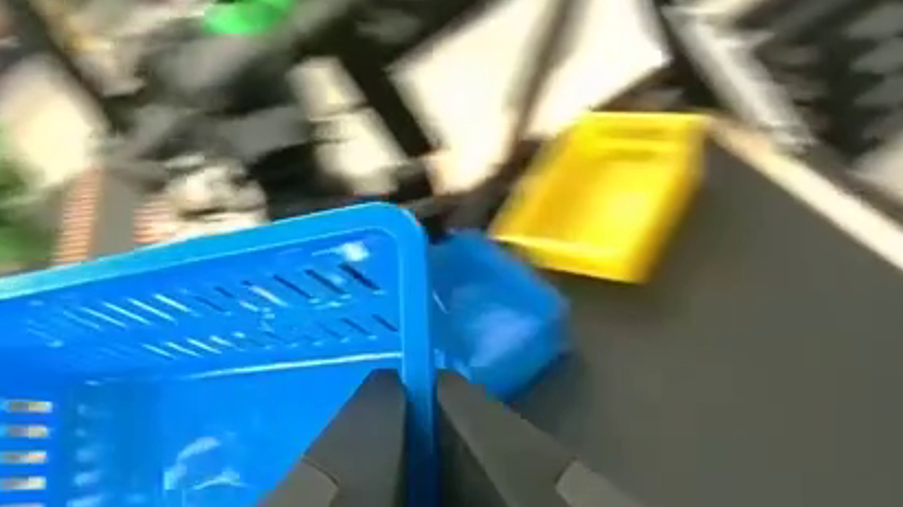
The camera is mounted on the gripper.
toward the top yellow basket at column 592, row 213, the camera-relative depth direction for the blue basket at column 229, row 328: farther
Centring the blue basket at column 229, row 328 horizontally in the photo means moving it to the right.
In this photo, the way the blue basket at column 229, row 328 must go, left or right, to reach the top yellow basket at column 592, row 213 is right.
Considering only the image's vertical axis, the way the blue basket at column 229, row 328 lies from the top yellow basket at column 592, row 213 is down.
